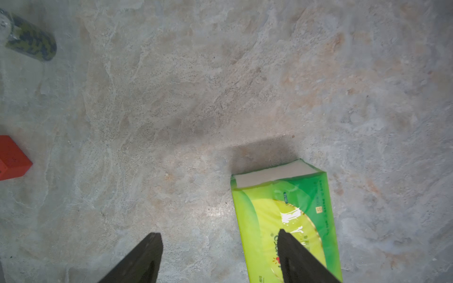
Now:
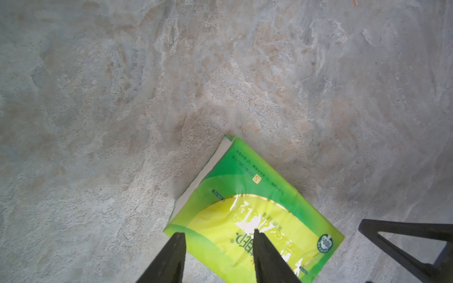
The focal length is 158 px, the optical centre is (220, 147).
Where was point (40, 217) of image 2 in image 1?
[164, 65]
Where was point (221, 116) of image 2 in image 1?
[338, 16]
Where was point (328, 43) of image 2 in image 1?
out of view
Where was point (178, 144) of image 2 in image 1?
[290, 33]
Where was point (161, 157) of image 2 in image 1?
[272, 41]
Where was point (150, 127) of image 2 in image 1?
[270, 11]
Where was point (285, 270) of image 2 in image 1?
on the gripper
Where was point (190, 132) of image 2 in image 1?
[304, 24]
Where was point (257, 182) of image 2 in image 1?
moved
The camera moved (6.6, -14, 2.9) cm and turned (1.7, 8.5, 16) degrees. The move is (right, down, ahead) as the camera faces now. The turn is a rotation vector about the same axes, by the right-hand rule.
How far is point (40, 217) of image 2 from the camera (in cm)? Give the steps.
Match in image 1: (164, 65)
Lens distortion: small, but non-square pixels can throw off triangulation
Depth by eye ≈ 17.3 cm
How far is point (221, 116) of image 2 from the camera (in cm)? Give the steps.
Match in image 1: (338, 16)
Lens distortion: small, but non-square pixels can throw off triangulation
Depth by eye ≈ 18.4 cm
